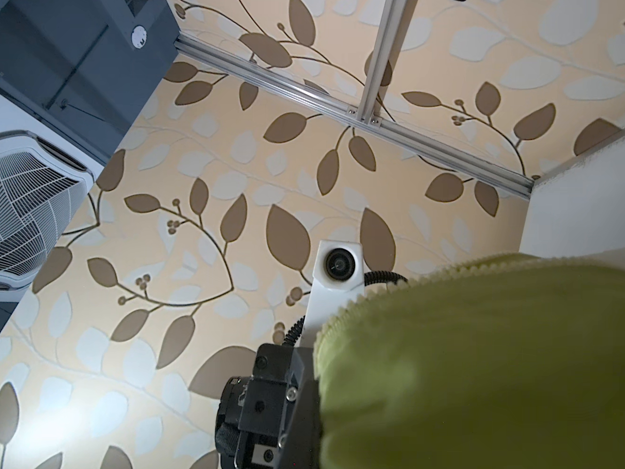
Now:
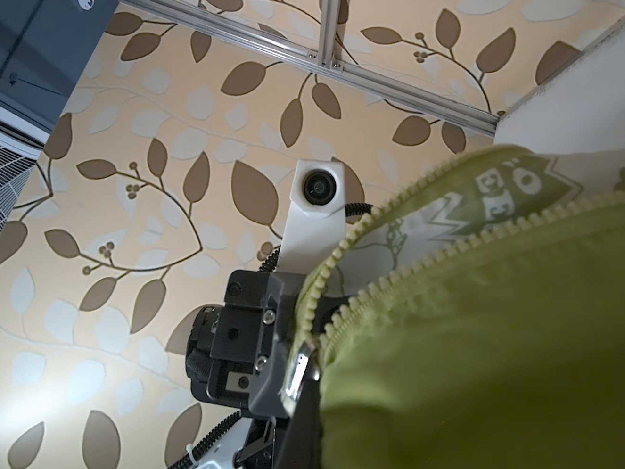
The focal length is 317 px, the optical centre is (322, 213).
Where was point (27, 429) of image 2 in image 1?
[45, 458]
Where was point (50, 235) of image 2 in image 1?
[92, 263]
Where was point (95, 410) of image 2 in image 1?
[114, 446]
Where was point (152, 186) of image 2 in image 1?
[191, 223]
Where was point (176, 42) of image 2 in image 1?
[226, 91]
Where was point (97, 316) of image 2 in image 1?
[127, 347]
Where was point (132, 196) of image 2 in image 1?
[172, 231]
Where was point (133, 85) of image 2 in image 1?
[183, 127]
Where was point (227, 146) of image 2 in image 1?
[265, 190]
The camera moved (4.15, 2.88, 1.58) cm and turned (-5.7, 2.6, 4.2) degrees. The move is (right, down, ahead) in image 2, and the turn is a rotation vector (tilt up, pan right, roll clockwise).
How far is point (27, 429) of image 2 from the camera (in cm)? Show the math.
Match in image 1: (45, 458)
Lens distortion: small, but non-square pixels can throw off triangulation
Depth by eye: about 60.2 cm
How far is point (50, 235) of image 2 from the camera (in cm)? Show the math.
Match in image 1: (92, 263)
Lens distortion: small
Corrected for the turn = (92, 263) rotated by (5.7, -2.6, -4.2) degrees = (76, 250)
Shift in x = 76 - 50 = 26 px
Pixels from centre = 76 - 322 = -246 px
Depth = (focal length * move right - pixels from centre * move ahead) / shift = (317 * 4.15 - (-246) * 1.58) / 26 = (1315.55 - (-388.68)) / 26 = 1704.23 / 26 = 65.5 cm
